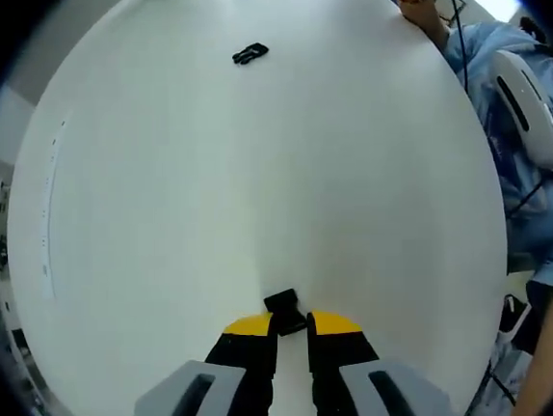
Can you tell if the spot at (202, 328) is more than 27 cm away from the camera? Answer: no
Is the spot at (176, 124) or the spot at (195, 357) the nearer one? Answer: the spot at (195, 357)
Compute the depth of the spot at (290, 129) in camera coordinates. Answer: 14.7 cm
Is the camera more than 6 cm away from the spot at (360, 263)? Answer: yes
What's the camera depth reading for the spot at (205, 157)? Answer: 14.7 cm
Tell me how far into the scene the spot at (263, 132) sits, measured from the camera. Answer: 14.8 cm
